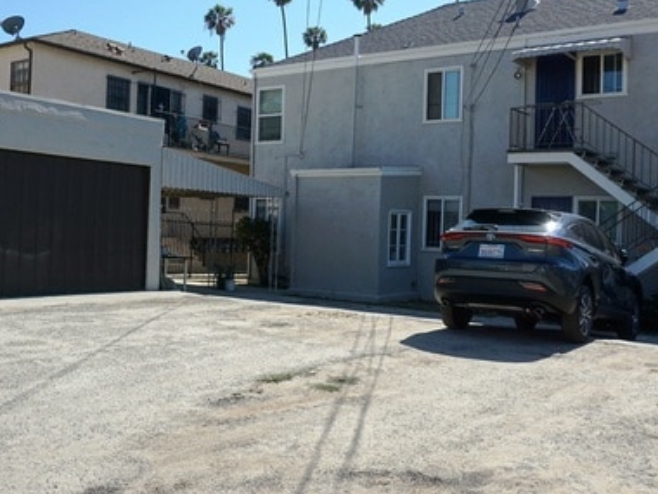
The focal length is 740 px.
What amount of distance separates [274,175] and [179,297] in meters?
8.71

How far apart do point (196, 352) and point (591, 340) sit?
18.4ft

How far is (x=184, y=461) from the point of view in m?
4.72

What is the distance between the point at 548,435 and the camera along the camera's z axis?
5.54 m

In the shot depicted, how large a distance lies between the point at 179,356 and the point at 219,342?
103 cm

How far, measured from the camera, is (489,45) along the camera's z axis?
18.5 meters

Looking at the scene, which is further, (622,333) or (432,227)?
(432,227)

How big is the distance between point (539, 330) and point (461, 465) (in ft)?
23.8

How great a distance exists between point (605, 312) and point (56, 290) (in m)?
9.70

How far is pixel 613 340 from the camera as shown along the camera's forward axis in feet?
35.5

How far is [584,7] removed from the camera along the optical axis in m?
18.6

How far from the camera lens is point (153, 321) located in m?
10.8

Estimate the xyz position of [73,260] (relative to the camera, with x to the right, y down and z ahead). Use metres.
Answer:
(-4.90, 0.26, 14.20)

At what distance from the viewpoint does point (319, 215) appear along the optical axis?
19.7 m

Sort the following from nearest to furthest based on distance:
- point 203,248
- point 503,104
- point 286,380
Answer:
point 286,380
point 503,104
point 203,248

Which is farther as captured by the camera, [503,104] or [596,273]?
[503,104]

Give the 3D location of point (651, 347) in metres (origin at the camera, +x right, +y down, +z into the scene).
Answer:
(4.45, 1.38, 10.25)

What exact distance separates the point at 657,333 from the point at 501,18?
31.7 ft

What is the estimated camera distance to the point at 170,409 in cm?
591

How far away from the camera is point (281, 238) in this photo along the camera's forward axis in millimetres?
20886

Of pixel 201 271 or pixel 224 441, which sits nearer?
pixel 224 441

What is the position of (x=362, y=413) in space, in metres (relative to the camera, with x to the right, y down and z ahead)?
(0.27, 1.33, 5.95)

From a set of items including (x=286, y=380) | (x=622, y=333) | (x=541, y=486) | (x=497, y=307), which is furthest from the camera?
(x=622, y=333)
